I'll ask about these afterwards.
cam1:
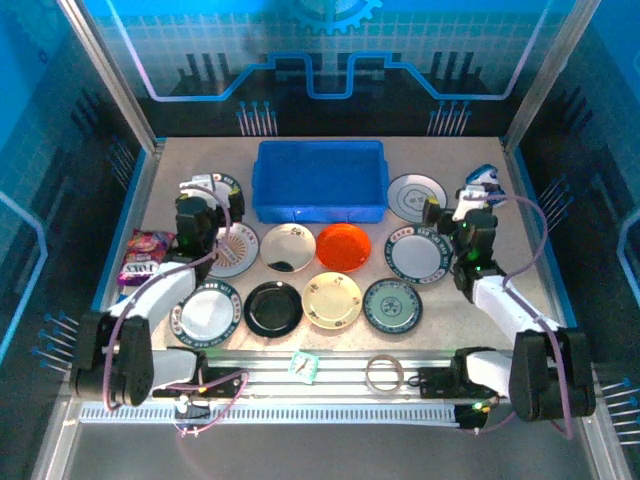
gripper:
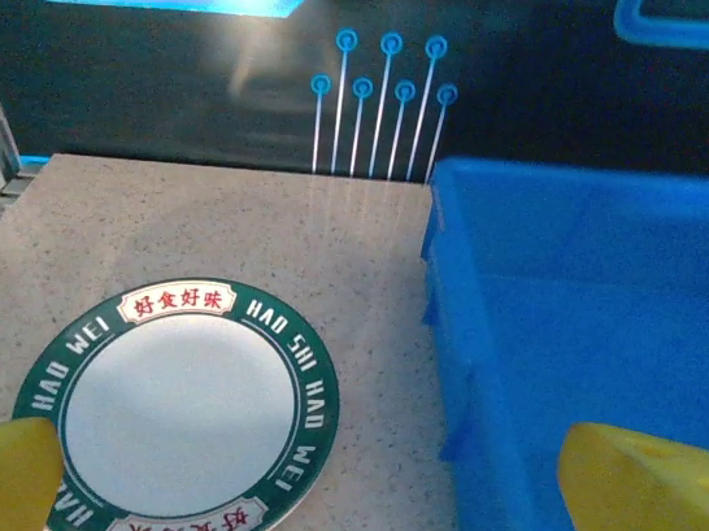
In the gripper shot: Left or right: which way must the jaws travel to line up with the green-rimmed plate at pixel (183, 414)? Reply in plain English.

That's left.

